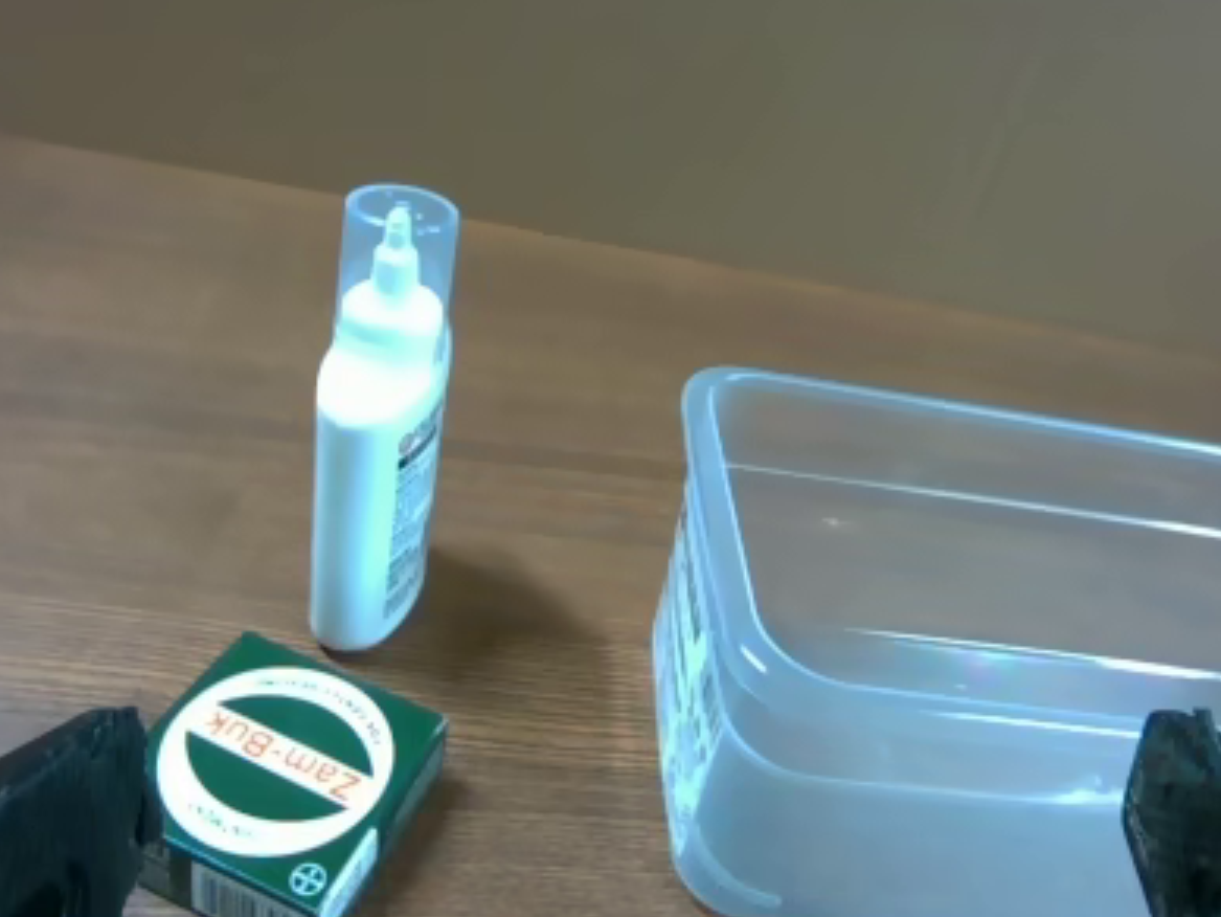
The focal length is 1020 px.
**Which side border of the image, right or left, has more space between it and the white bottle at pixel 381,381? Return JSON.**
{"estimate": "right"}

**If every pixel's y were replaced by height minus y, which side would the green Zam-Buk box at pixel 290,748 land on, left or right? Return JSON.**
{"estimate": "left"}

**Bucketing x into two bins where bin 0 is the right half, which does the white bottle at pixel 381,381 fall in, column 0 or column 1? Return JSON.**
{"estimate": "column 1"}

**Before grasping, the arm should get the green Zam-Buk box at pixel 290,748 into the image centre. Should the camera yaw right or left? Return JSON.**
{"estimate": "left"}

